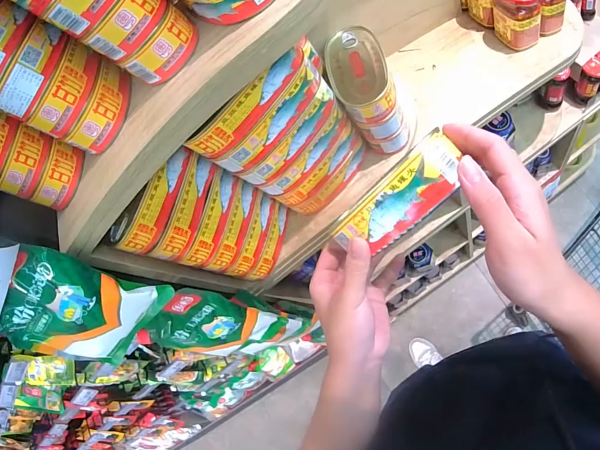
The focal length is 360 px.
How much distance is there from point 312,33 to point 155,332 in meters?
0.458

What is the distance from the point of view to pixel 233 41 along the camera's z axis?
9.37 inches

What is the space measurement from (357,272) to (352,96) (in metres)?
0.212

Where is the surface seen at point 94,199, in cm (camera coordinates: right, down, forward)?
(-17.6, -2.7, 26.9)

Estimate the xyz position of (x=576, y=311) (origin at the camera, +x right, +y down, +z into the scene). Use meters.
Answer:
(0.190, 0.054, 0.186)

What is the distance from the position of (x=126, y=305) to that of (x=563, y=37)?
0.733 m

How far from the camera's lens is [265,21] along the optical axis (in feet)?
0.757

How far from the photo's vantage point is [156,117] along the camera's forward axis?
0.832 ft

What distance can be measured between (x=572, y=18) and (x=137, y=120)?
66.9cm

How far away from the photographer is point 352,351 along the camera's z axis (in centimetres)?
30.9

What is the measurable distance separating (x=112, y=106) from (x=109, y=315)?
0.202 meters

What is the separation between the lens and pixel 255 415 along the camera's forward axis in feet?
5.623

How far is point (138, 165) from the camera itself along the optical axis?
0.862 feet

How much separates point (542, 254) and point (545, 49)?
460 millimetres

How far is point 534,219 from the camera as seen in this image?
188 mm

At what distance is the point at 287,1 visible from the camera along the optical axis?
22.8 cm

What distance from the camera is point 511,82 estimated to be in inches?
17.35

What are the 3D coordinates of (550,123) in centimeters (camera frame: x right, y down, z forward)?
(57.1, -26.3, 66.5)
